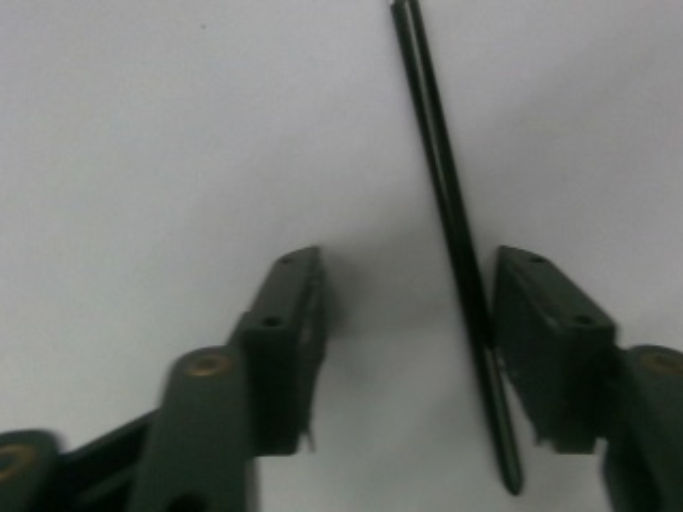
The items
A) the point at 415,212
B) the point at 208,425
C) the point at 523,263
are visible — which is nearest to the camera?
the point at 208,425

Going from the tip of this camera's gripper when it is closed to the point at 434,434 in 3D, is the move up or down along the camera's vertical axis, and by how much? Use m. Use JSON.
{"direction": "down", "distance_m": 0.036}

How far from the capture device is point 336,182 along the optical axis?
10.2 centimetres

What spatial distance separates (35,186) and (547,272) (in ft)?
0.35

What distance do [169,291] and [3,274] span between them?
38 millimetres

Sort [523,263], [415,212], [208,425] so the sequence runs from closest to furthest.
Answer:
[208,425], [523,263], [415,212]

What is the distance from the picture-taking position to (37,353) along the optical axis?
112 mm

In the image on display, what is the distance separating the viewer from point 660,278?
102 mm

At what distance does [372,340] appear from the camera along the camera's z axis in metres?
0.11

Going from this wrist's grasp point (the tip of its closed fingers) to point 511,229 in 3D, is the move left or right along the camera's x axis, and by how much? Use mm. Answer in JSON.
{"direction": "right", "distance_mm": 22}

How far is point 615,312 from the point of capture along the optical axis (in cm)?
10.4

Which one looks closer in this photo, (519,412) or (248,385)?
(248,385)

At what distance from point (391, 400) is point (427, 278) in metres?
0.03

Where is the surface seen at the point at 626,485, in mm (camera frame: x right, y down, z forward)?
(39, 31, 60)

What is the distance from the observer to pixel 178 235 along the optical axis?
10.6cm

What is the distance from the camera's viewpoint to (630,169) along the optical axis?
0.10 m

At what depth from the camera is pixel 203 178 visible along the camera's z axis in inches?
4.05

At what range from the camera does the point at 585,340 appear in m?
0.06

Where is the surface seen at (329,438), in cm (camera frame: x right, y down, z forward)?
(-0.3, 4.5, 11.3)

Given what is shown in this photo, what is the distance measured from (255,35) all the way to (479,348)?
0.278 feet

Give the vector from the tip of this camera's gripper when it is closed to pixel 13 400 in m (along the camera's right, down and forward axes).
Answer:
(-0.094, 0.027, 0.002)

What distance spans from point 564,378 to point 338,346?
0.179 feet

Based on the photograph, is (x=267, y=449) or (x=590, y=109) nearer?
(x=267, y=449)

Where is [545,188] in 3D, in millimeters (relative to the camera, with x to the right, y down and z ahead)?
(45, -15, 100)

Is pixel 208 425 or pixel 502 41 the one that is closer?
pixel 208 425

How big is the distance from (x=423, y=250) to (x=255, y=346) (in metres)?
0.05

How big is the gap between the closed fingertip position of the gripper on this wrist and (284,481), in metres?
0.06
